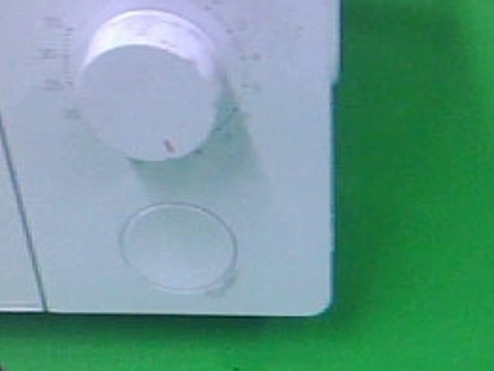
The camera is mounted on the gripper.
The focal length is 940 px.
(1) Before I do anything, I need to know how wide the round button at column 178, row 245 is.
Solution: 3.5 cm
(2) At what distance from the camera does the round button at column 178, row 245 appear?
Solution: 28.5 cm
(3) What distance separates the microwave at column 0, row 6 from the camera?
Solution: 24.4 cm
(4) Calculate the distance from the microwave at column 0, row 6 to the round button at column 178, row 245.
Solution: 8.7 cm
